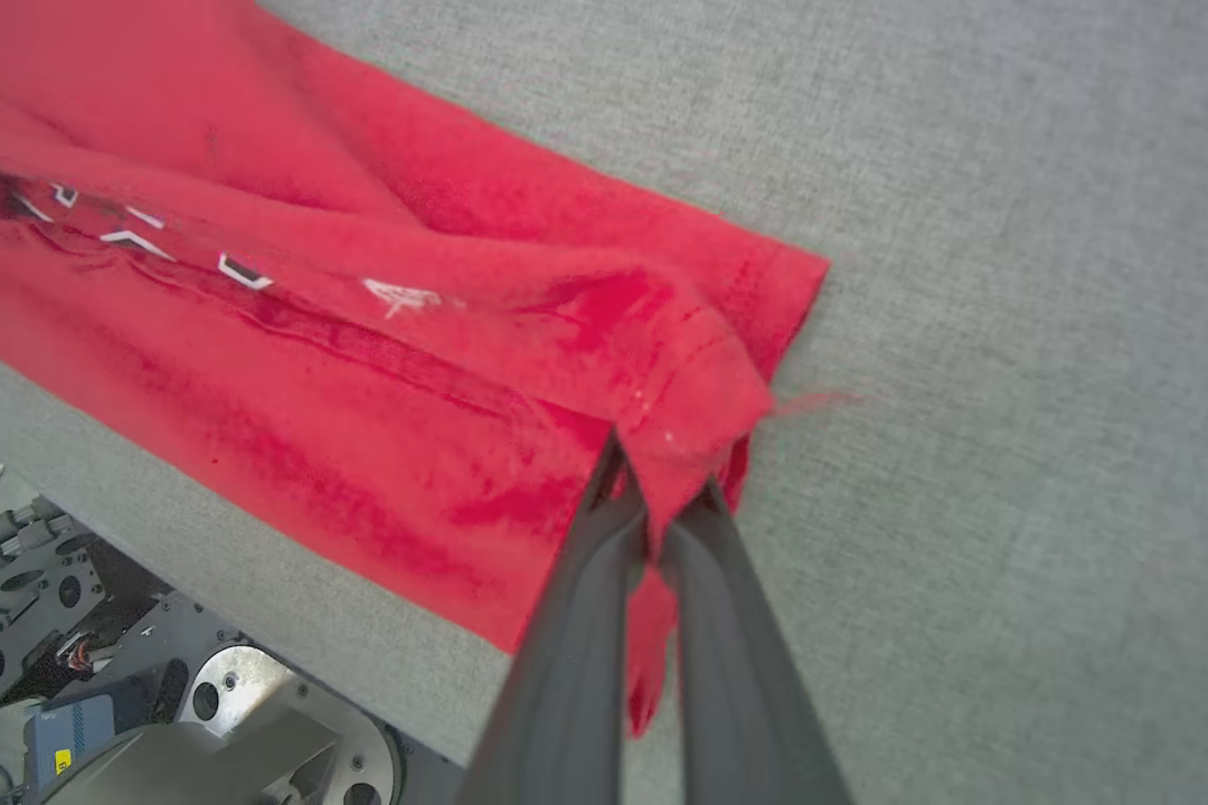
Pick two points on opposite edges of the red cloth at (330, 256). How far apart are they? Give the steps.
Real size ≈ 13.6 cm
Edges: (224, 494), (407, 86)
Apparent size = √((407 - 224)² + (494 - 86)²) = 447 px
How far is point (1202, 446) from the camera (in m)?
0.12
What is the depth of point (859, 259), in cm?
13.7
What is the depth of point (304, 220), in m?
0.14
